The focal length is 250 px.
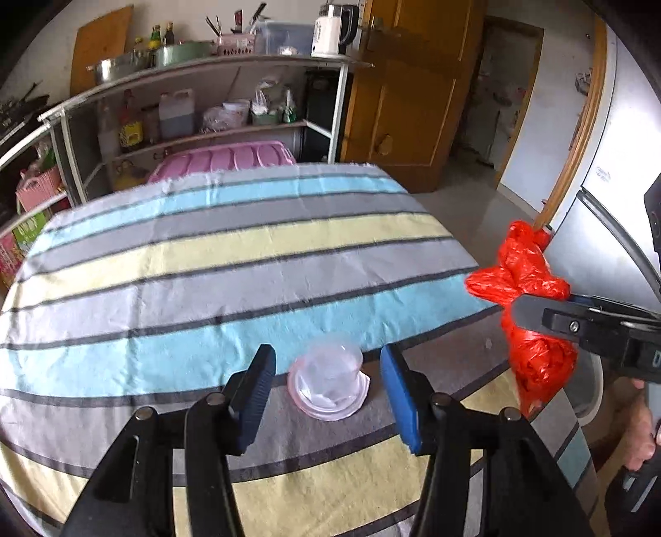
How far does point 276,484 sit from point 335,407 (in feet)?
0.188

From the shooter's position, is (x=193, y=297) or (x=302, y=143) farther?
(x=302, y=143)

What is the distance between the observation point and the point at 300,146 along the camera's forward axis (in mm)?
1203

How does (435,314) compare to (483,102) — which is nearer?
(435,314)

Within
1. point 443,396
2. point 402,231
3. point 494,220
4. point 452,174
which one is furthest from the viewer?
point 452,174

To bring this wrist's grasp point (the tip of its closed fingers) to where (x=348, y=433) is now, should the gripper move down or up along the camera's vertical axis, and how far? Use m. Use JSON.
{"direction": "down", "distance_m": 0.049}

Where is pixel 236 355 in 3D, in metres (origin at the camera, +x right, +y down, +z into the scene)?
(-0.057, 0.045, 0.149)

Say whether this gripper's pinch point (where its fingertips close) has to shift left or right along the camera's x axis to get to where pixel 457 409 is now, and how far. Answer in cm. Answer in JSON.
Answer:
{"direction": "right", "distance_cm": 4.3}

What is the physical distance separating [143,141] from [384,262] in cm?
115.7

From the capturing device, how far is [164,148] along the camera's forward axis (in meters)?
0.825

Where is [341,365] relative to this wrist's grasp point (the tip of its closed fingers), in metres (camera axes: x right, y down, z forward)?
(0.009, 0.012, 0.010)

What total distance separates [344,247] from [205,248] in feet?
0.420

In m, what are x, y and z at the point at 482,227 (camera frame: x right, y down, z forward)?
(1.002, -0.366, 1.388)

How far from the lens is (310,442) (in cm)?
12.0

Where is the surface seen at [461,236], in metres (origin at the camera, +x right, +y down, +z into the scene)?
(0.744, -0.265, 1.254)

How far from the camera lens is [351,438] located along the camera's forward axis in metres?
0.123

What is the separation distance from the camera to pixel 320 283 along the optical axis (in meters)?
0.199

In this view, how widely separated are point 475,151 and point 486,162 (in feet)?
1.125

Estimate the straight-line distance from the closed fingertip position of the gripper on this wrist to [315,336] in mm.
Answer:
37

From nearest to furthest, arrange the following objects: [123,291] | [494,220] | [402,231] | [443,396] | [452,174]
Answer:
[443,396] < [123,291] < [402,231] < [494,220] < [452,174]

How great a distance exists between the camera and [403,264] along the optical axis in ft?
0.741

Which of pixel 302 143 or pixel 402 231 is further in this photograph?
pixel 302 143

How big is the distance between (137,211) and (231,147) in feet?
2.764

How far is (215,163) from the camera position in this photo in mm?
775

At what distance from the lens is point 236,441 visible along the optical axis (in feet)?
0.206

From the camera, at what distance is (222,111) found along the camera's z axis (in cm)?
83.0

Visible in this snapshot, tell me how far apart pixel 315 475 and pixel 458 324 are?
0.154 metres
